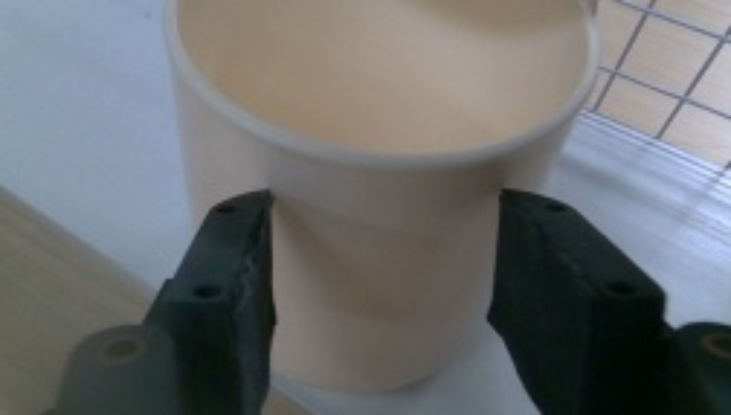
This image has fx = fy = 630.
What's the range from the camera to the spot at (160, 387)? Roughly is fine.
The image puts the spot at (160, 387) at a depth of 60 mm.
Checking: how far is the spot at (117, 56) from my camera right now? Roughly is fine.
The spot at (117, 56) sits 245 mm from the camera.
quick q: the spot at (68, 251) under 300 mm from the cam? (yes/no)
Yes
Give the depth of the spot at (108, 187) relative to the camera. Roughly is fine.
The camera depth at the spot at (108, 187) is 203 mm.
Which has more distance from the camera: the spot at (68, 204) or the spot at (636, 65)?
Of the spot at (636, 65) and the spot at (68, 204), the one farther from the camera is the spot at (636, 65).
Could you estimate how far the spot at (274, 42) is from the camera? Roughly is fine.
The range from the camera to the spot at (274, 42) is 178 mm.
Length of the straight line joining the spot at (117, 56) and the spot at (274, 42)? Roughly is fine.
The spot at (274, 42) lies at a distance from the spot at (117, 56) of about 100 mm.
